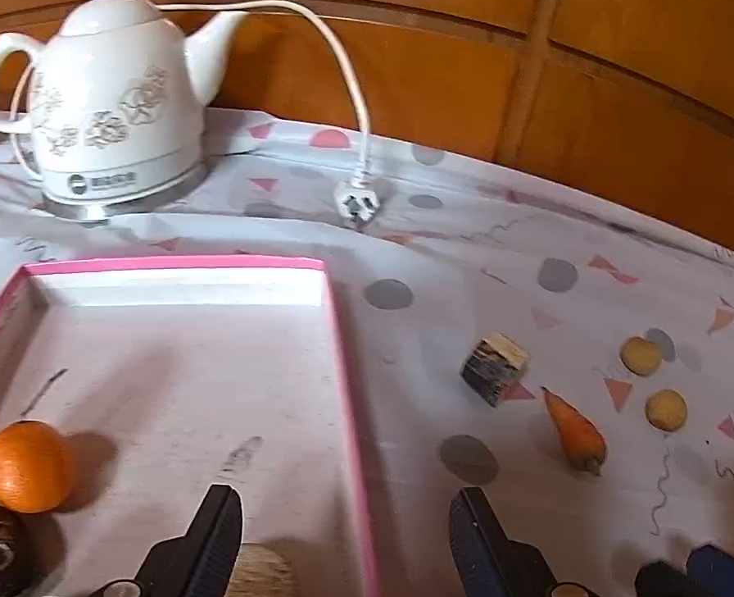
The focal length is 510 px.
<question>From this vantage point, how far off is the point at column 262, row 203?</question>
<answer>The camera sees the point at column 262, row 203 at a depth of 384 mm.</answer>
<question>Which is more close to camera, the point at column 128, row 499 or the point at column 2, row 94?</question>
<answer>Of the point at column 128, row 499 and the point at column 2, row 94, nearest the camera position is the point at column 128, row 499.</answer>
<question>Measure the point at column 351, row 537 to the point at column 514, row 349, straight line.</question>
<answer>The distance separating the point at column 351, row 537 and the point at column 514, row 349 is roughly 129 mm.</answer>
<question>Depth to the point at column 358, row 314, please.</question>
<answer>In this image, the depth of the point at column 358, row 314 is roughly 293 mm.</answer>
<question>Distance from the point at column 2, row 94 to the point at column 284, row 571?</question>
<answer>Going straight from the point at column 284, row 571 to the point at column 2, row 94 covers 671 mm.</answer>
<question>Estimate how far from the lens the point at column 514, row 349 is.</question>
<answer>The camera sees the point at column 514, row 349 at a depth of 254 mm.</answer>
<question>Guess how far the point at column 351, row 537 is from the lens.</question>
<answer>The z-distance from the camera to the point at column 351, row 537 is 183 mm.</answer>
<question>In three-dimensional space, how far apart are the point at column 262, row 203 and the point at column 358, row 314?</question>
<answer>Taking depth into account, the point at column 262, row 203 and the point at column 358, row 314 are 144 mm apart.</answer>
